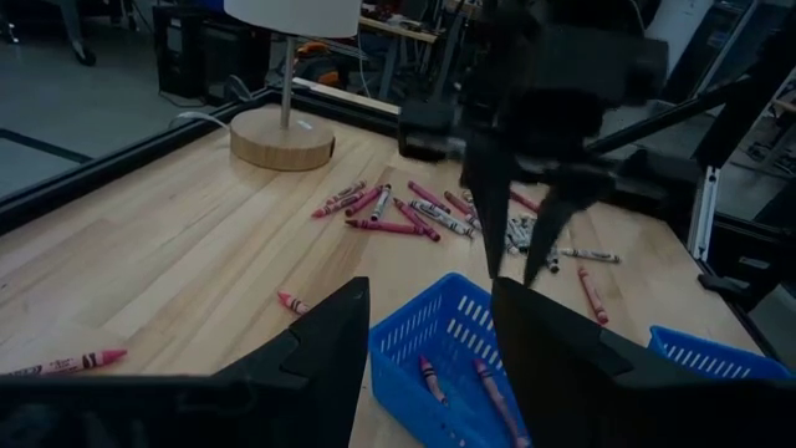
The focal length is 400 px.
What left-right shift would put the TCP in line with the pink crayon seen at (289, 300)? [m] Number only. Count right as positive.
-0.10
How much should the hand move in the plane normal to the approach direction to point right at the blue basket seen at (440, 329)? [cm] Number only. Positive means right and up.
+2, -14
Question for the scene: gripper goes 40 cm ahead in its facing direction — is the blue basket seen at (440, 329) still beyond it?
no
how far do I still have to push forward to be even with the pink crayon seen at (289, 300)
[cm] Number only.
20
